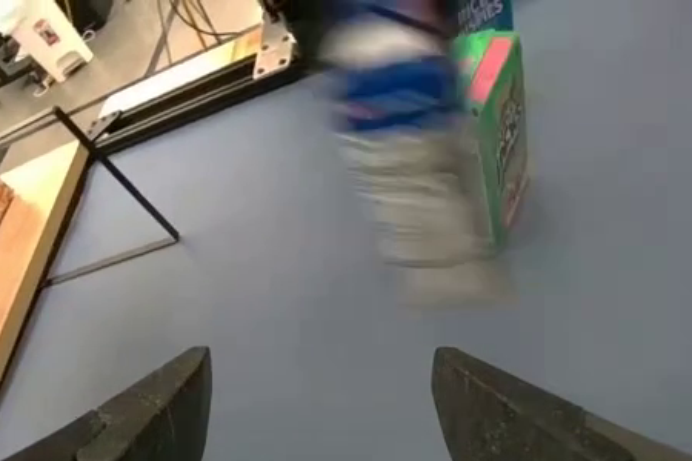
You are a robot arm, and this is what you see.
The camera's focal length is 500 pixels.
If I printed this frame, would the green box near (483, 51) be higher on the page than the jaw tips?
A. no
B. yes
B
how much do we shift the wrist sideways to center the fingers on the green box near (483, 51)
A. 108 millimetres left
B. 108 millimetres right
B
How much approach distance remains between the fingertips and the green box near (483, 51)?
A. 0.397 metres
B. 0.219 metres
B
